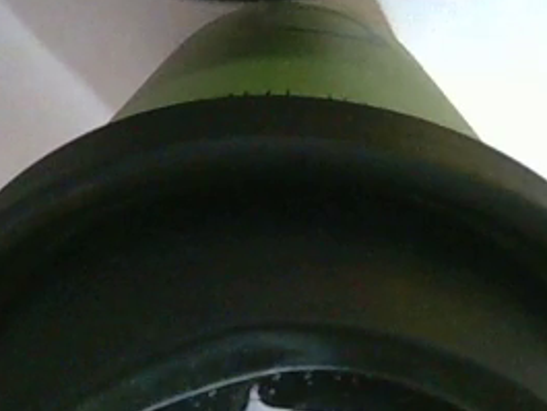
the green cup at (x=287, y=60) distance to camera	11.8 centimeters
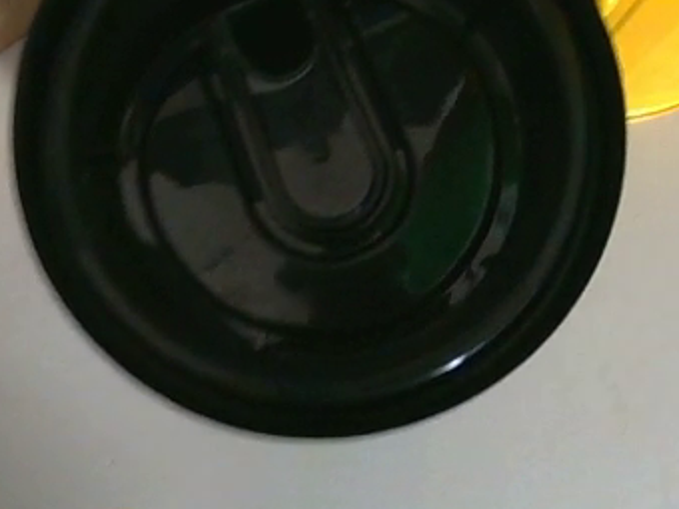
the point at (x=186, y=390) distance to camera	11.2 centimeters
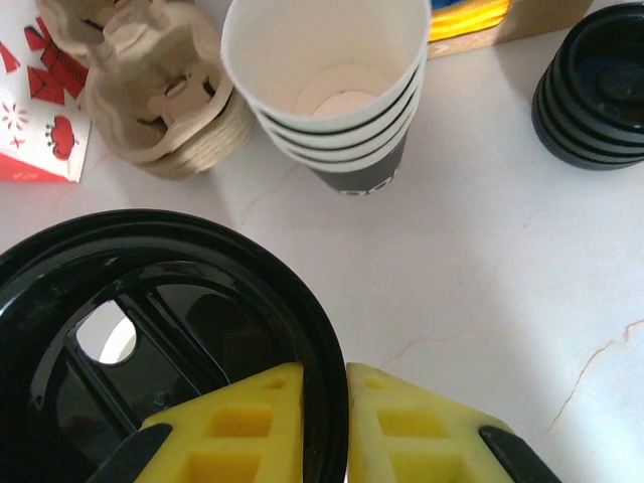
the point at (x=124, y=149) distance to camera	26.7 centimeters
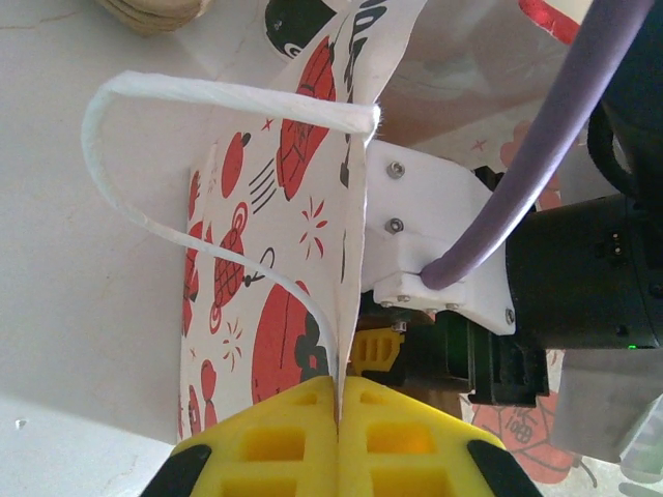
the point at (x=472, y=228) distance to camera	9.8 centimeters
